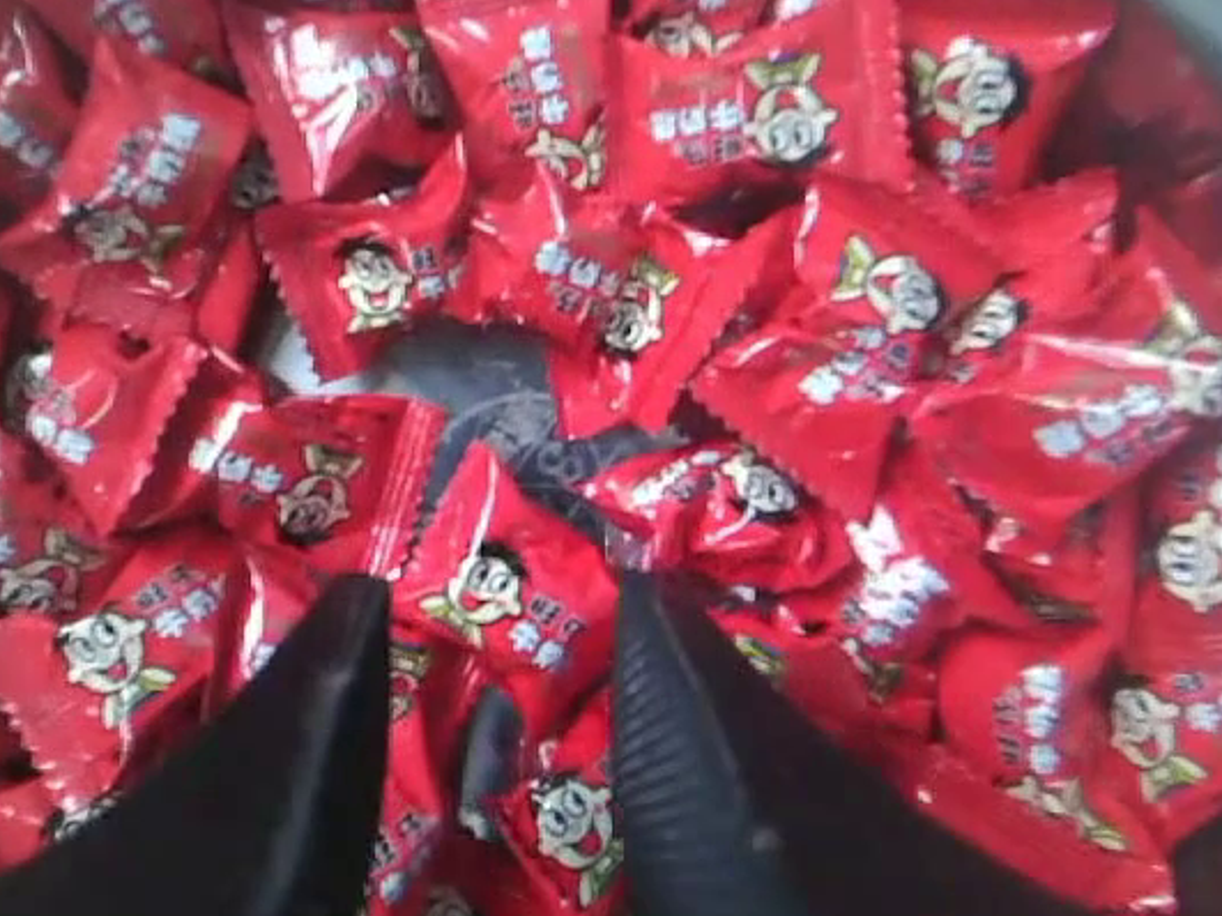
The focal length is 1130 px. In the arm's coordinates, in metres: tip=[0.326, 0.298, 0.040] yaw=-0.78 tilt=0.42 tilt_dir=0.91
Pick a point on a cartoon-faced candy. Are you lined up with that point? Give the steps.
Cartoon-faced candy: at (792, 120)
Spot straight below the gripper: (514, 598)
Offset right in the picture ≈ 0.038 m
Offset up in the picture ≈ 0.067 m
Picture right, in the arm's axes = (cos(yaw), sin(yaw)) = (cos(-0.78), sin(-0.78)) = (0.711, -0.703)
Picture up, in the arm's axes = (-sin(yaw), cos(yaw)) = (0.703, 0.711)
Move = offset right × picture right + offset up × picture up = 0.038 × (0.711, -0.703) + 0.067 × (0.703, 0.711) = (0.074, 0.021) m
Target = tip + move = (0.326, 0.298) + (0.074, 0.021) = (0.400, 0.319) m
Distance to move = √(0.074² + 0.021²) = 0.077 m
Lined up (within 0.02 m)? 0.077 ≥ 0.02, so no
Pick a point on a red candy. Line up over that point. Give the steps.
Red candy: at (346, 93)
Spot straight below the gripper: (514, 598)
Offset right in the picture ≈ -0.024 m
Offset up in the picture ≈ 0.070 m
Picture right, in the arm's axes = (cos(yaw), sin(yaw)) = (cos(-0.78), sin(-0.78)) = (0.711, -0.703)
Picture up, in the arm's axes = (-sin(yaw), cos(yaw)) = (0.703, 0.711)
Move = offset right × picture right + offset up × picture up = -0.024 × (0.711, -0.703) + 0.070 × (0.703, 0.711) = (0.032, 0.067) m
Target = tip + move = (0.326, 0.298) + (0.032, 0.067) = (0.358, 0.365) m
Distance to move = √(0.032² + 0.067²) = 0.074 m
Already lined up (within 0.02 m)? 0.074 ≥ 0.02, so no
